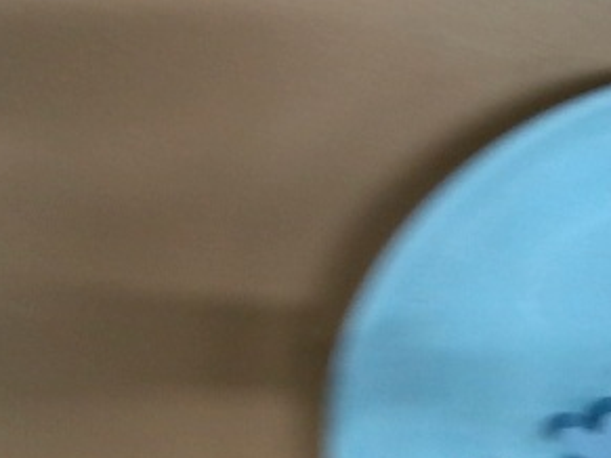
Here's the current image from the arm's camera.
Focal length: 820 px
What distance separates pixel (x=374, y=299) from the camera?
approx. 8 inches
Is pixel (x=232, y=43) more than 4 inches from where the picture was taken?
yep
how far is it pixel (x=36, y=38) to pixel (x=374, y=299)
approx. 4 inches
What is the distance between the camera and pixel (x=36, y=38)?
approx. 8 inches
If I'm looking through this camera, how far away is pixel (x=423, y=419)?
approx. 9 inches
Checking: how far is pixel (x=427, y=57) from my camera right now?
approx. 8 inches
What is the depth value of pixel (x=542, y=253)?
approx. 9 inches
